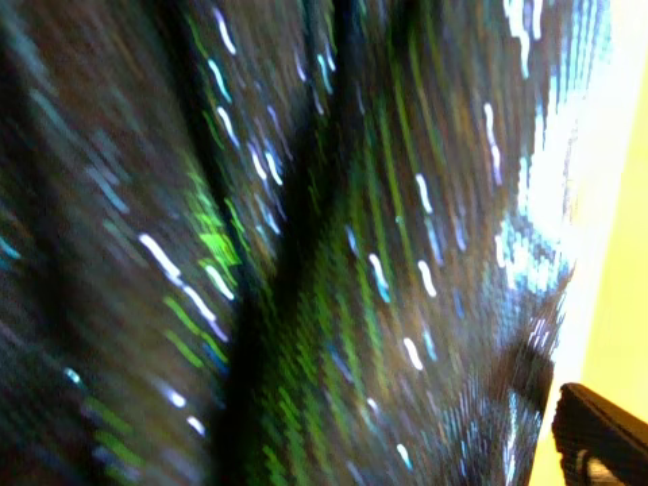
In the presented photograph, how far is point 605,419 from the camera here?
2.83 inches

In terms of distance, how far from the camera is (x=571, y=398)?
3.30 inches

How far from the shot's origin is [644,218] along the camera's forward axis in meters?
0.359

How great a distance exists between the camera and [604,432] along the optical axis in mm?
72

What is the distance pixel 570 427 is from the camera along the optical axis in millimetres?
84
